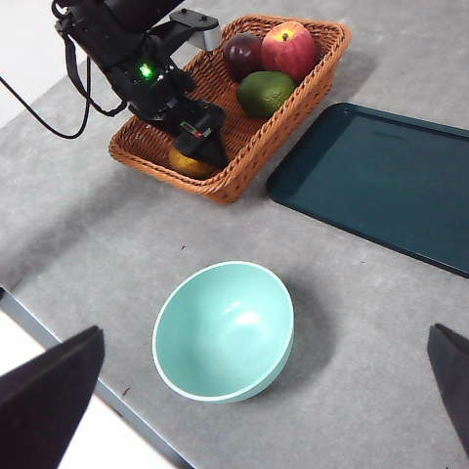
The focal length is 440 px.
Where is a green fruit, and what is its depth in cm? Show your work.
Position in the image: (263, 92)
Edges: (245, 109), (282, 72)
Span in pixels = sqrt((282 - 245)**2 + (109 - 72)**2) = 52 px
Physical span ~ 6.2 cm
Distance = focal length * physical span / span in pixels = 440 * 6.2 / 52 = 52.5 cm
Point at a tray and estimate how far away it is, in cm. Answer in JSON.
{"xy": [456, 199], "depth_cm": 42.3}
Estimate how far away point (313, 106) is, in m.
0.553
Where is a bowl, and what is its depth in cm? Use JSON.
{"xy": [222, 342], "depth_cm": 39.8}
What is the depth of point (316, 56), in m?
0.542
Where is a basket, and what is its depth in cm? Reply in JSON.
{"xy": [139, 146], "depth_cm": 55.2}
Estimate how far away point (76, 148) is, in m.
0.657
